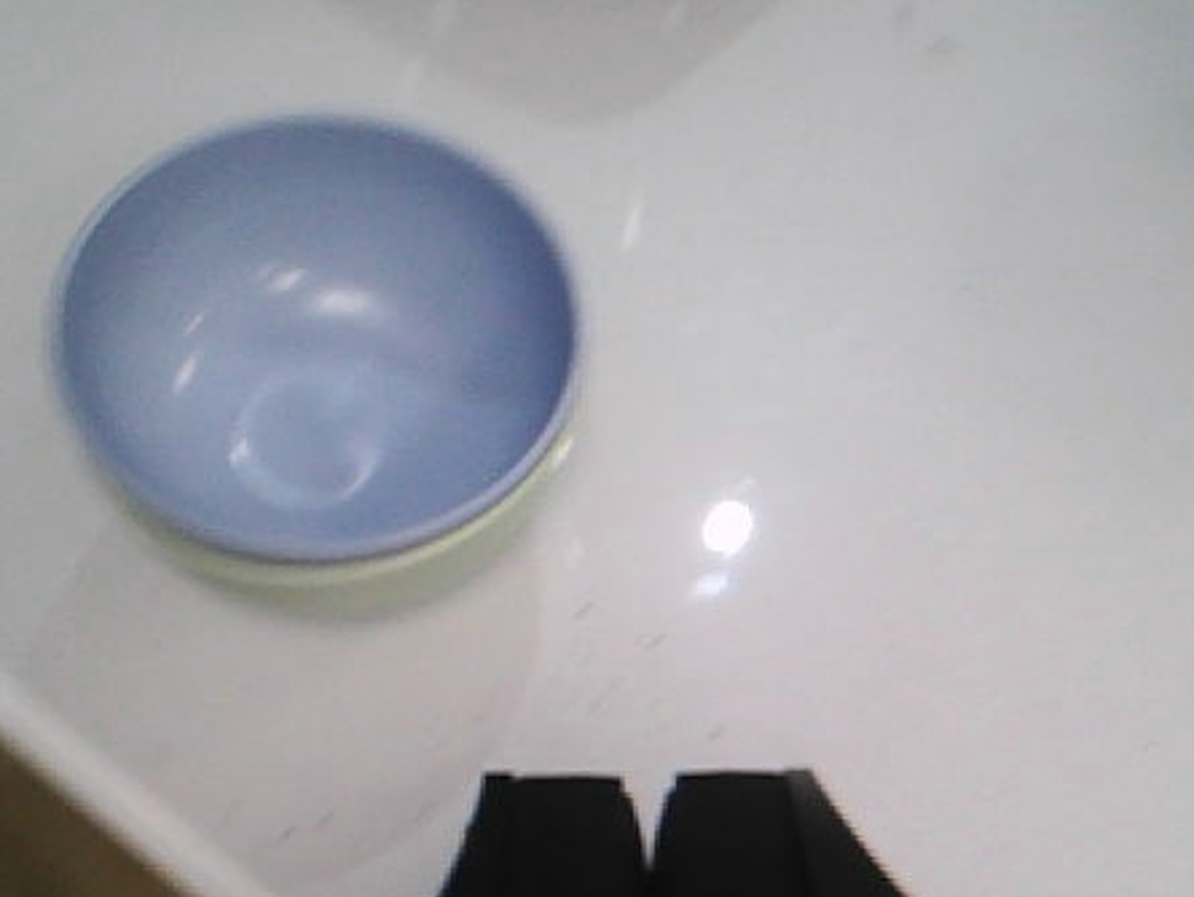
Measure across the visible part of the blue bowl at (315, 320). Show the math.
True size ≈ 13.1 cm
Edge pixels: (57, 341), (575, 341)
Size in pixels = 575 - 57 = 518 px
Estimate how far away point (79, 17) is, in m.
0.514
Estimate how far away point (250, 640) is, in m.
0.373
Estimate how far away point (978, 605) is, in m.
0.392
